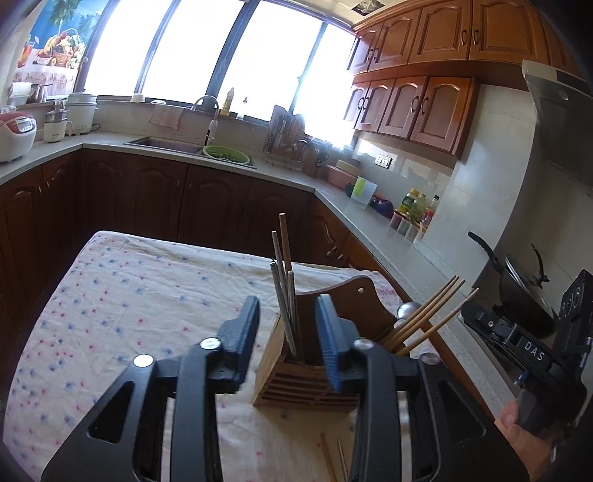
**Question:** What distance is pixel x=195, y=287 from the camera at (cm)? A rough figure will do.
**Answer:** I'd estimate 39 centimeters.

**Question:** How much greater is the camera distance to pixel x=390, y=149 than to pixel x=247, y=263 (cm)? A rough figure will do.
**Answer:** It's 99 centimeters deeper.

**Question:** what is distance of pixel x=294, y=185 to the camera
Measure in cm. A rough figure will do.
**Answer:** The depth is 126 centimeters.

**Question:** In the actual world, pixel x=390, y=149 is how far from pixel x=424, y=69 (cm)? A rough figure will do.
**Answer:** 77 centimeters or so.

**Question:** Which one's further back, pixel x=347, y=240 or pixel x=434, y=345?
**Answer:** The more distant is pixel x=347, y=240.

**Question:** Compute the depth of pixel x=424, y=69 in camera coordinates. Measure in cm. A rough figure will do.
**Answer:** 75 centimeters, roughly.

